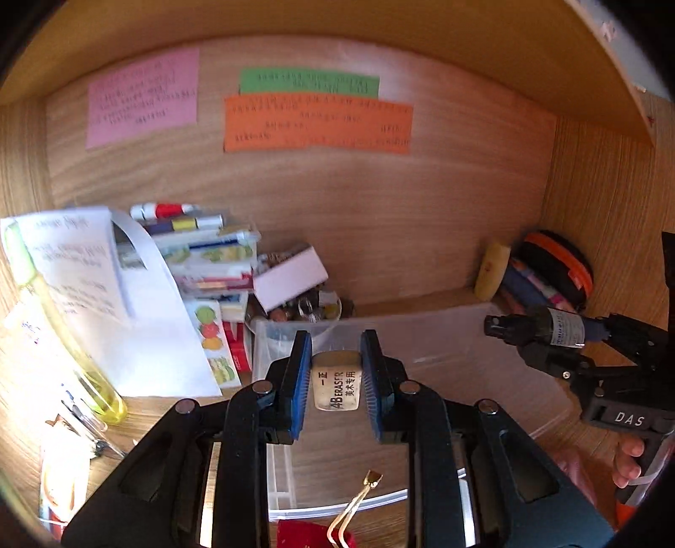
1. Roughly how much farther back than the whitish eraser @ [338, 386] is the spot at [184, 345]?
The spot at [184, 345] is 2.7 inches farther back.
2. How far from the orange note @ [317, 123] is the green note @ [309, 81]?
1.9 inches or so.
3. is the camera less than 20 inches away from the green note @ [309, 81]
Yes.
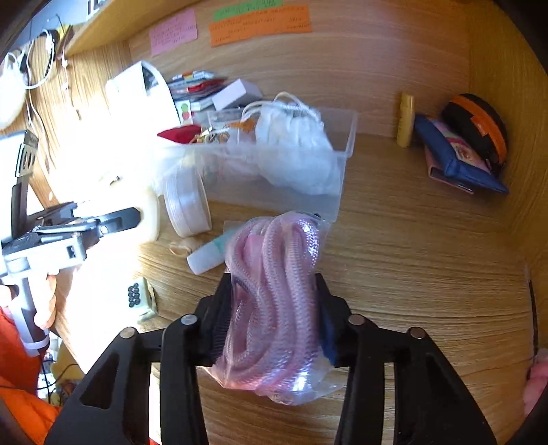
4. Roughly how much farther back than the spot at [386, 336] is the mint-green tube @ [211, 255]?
The mint-green tube @ [211, 255] is 4.0 inches farther back.
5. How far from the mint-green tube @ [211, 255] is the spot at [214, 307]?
3.5 inches or so.
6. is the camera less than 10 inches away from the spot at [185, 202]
Yes.
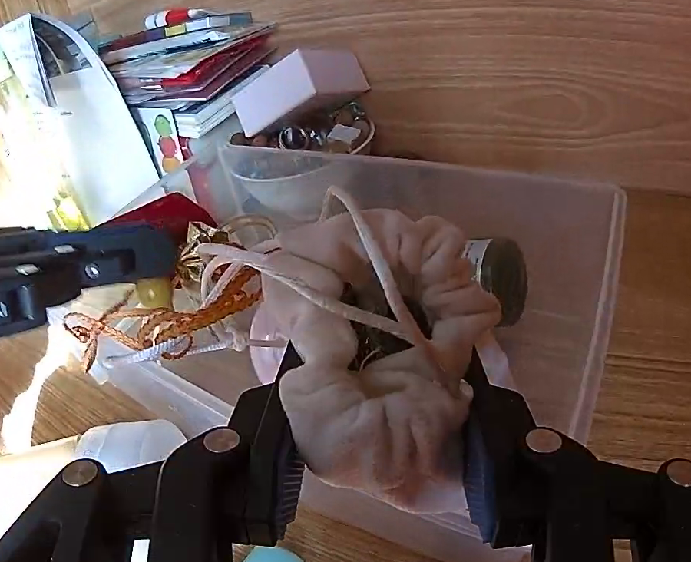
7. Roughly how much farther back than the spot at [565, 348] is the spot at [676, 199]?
The spot at [676, 199] is 2.5 inches farther back.
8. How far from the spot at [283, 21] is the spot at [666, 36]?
11.2 inches or so.
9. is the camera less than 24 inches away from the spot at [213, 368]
Yes.
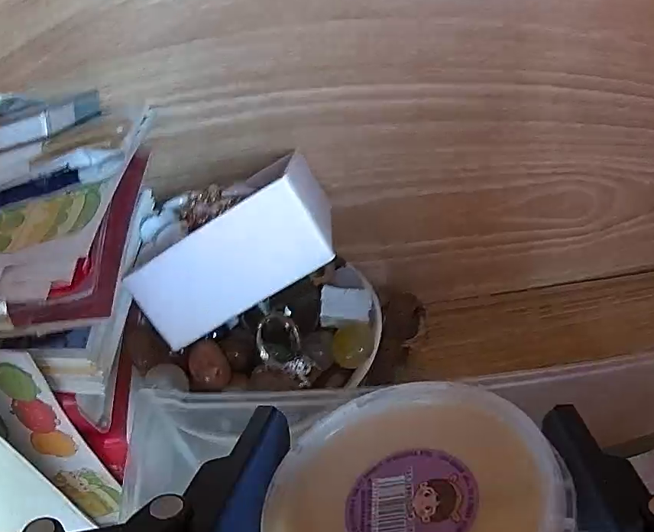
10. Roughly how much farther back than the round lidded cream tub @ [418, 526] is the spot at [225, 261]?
The spot at [225, 261] is 2.8 inches farther back.
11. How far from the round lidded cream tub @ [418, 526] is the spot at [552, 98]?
8.0 inches or so.
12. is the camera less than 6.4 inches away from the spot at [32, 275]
Yes.
